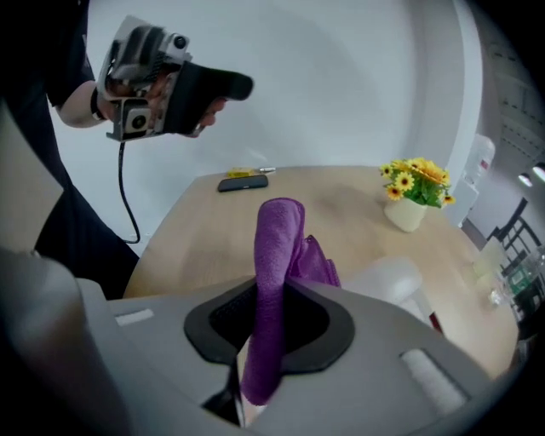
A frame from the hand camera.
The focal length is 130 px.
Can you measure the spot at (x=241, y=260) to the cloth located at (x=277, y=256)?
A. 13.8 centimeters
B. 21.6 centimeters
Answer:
A. 13.8 centimeters
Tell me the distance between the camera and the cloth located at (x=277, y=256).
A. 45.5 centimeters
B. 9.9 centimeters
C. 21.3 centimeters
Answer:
B. 9.9 centimeters
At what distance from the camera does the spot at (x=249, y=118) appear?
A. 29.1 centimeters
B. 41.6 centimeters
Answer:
B. 41.6 centimeters
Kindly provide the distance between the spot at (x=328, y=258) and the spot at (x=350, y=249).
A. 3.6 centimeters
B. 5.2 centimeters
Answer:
B. 5.2 centimeters
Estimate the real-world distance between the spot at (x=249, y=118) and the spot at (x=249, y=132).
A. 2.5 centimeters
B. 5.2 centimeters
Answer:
B. 5.2 centimeters
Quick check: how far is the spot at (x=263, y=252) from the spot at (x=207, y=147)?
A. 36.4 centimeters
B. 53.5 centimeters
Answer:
B. 53.5 centimeters
